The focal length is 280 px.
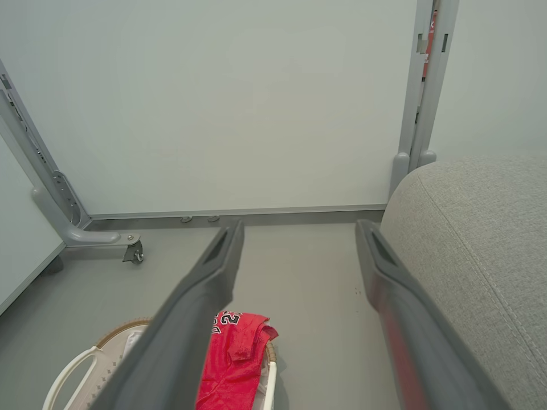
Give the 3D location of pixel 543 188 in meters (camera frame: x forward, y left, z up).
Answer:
(0.316, -0.330, 0.020)

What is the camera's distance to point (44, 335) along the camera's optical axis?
65.8cm

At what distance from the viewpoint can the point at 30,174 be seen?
2.340 feet

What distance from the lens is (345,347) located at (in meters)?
0.546

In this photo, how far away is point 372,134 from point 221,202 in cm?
46.4

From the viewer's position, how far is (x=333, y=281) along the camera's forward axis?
682mm

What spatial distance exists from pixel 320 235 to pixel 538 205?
0.562 meters

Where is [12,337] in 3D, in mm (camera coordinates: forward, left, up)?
(664, 616, -315)

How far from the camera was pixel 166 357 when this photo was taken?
0.062 metres

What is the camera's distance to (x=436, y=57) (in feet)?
1.928

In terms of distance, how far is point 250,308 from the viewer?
64.8 centimetres

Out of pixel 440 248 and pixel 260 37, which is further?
pixel 260 37

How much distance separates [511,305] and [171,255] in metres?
0.788

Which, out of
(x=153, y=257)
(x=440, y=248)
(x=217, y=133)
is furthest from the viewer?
(x=153, y=257)

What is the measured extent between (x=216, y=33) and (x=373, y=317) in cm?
69.8

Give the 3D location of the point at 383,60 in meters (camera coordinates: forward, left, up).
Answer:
(0.598, -0.243, 0.320)

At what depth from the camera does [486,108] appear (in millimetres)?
628

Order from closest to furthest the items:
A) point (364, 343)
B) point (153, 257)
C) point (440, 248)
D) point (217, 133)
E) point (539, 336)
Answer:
point (539, 336), point (440, 248), point (364, 343), point (217, 133), point (153, 257)

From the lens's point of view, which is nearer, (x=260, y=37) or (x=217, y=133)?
(x=260, y=37)

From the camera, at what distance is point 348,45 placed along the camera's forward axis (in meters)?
0.589

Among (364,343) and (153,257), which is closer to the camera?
(364,343)

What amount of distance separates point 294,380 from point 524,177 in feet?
1.609

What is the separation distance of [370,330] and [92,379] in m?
0.498
